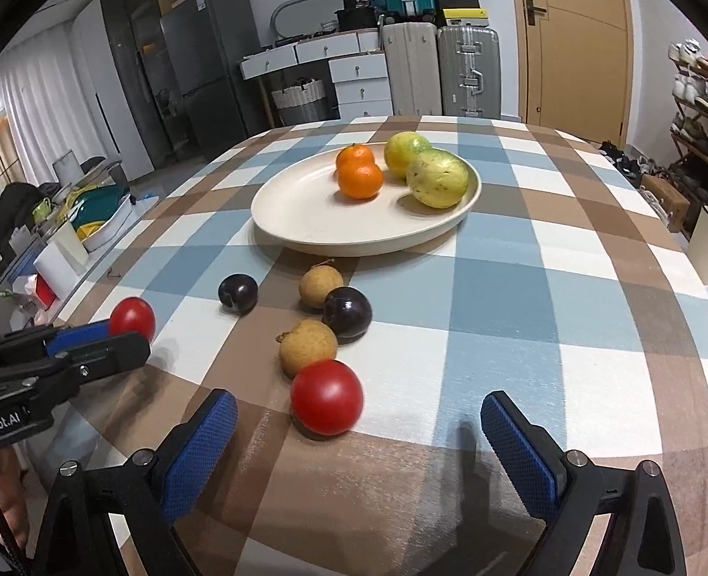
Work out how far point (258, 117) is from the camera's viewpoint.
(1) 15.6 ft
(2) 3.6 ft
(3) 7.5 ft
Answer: 3
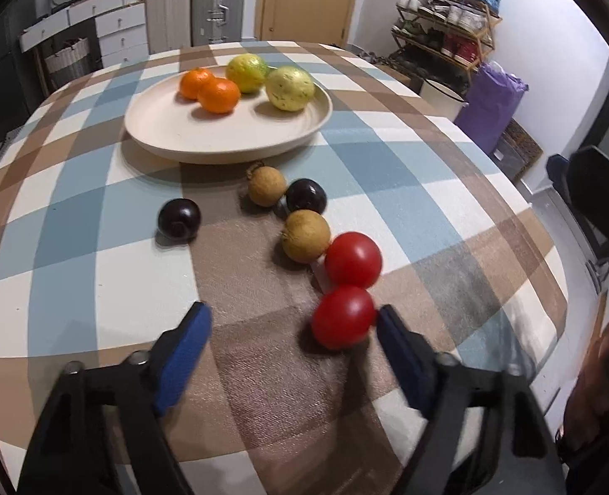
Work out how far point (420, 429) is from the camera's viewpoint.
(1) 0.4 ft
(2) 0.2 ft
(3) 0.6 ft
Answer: 1
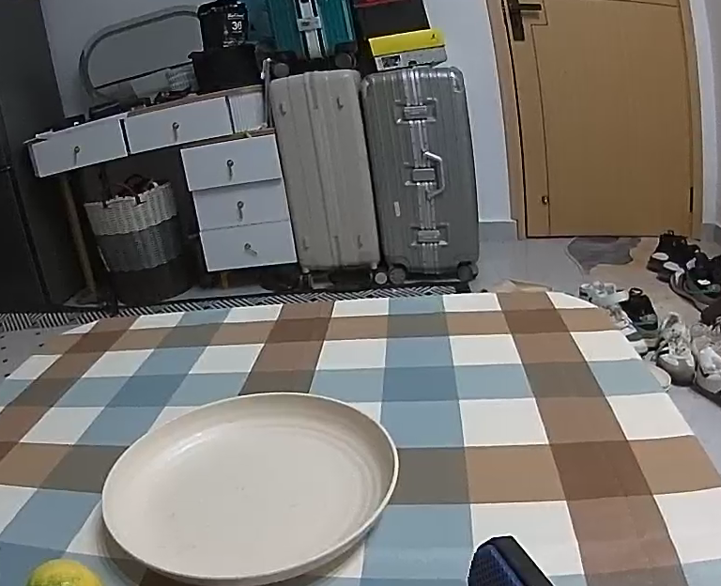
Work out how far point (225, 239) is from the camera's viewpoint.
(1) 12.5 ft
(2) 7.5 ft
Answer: 2
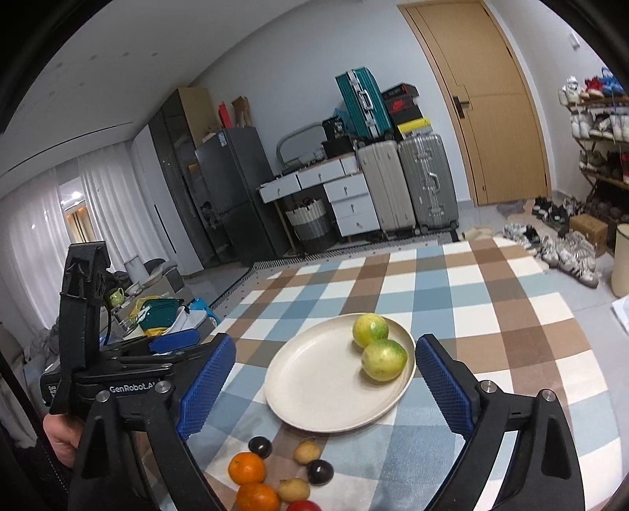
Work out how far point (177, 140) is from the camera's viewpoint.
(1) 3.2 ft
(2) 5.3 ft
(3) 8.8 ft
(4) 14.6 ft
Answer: 3
